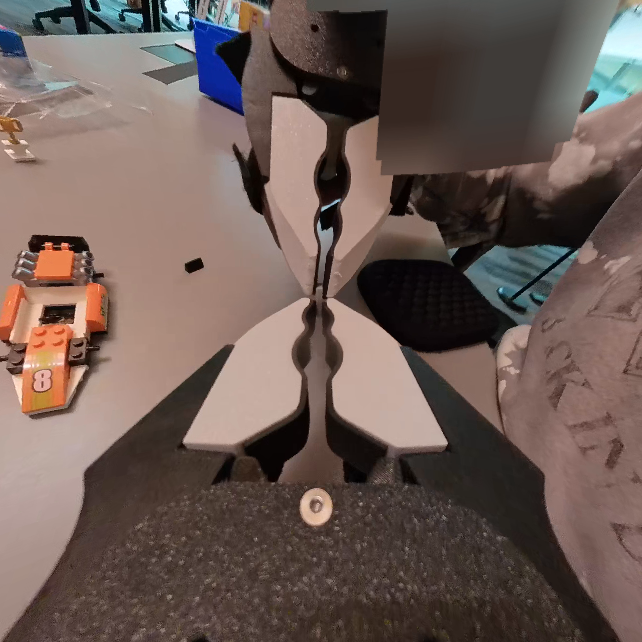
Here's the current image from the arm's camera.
1. In this picture, how far from the camera is the spot at pixel (308,378)? Report lengths in inches.
It's about 8.3 inches away.
2. how far away is the spot at pixel (95,368) from the camera in this shot
Report lengths in inches.
That's 6.5 inches.
3. camera to the spot at pixel (100,134) distance pls
Report lengths in inches.
The camera is 12.8 inches from the spot at pixel (100,134).
4. Where along the depth axis is the spot at pixel (615,256), counting from the camera? Report lengths in inches.
8.6 inches from the camera.
5. The spot at pixel (335,389) — depth? Report lengths in inches.
About 3.1 inches from the camera.
6. Can you tell how far the spot at pixel (590,251) is from the camera? Report lengths in inches.
Its depth is about 9.6 inches.
